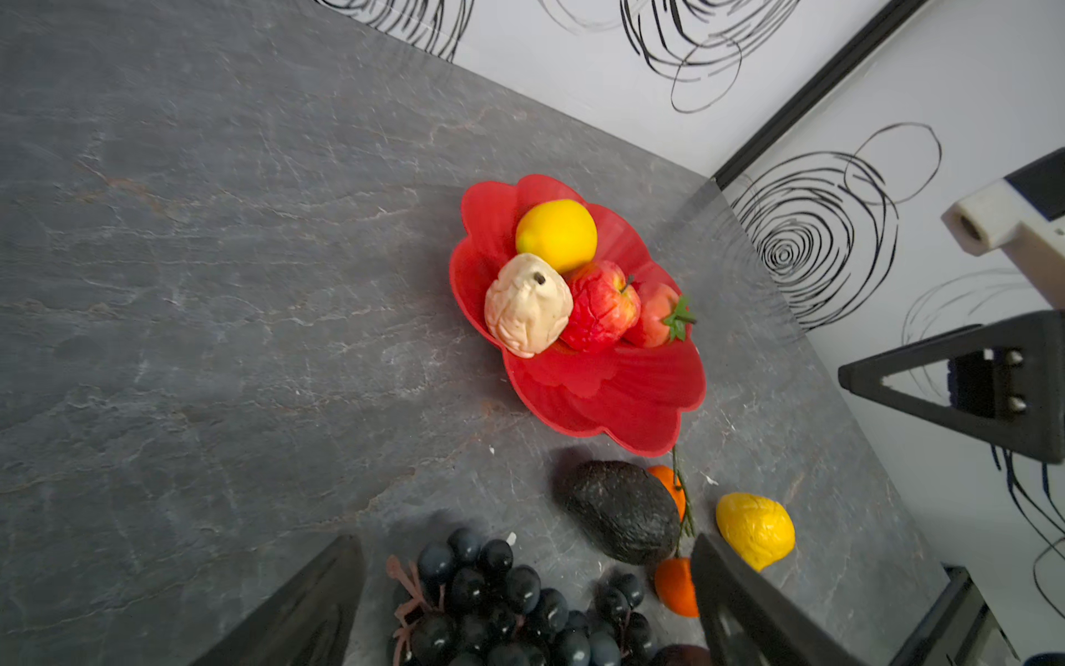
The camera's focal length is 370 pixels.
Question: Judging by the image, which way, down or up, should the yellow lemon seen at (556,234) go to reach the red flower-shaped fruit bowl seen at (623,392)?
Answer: down

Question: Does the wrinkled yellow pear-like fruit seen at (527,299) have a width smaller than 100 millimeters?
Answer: yep

